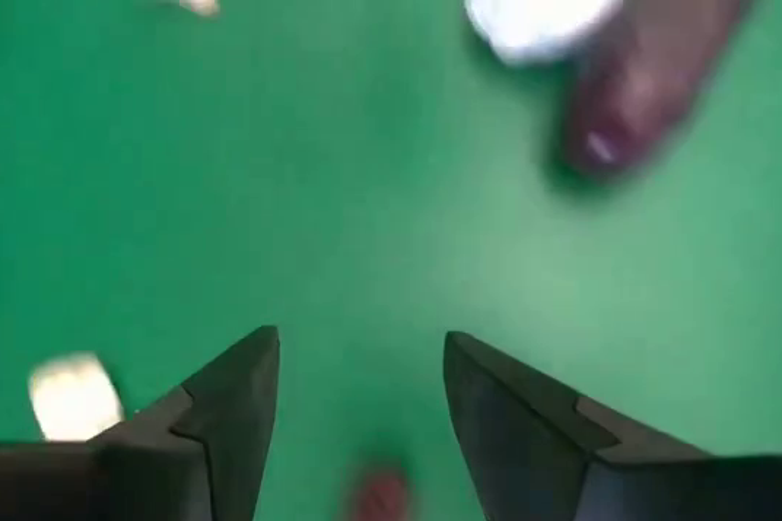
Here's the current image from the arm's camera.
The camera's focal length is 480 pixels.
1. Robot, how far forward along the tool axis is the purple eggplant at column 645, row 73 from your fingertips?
About 61 millimeters, forward only.
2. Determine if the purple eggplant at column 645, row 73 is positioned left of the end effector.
no
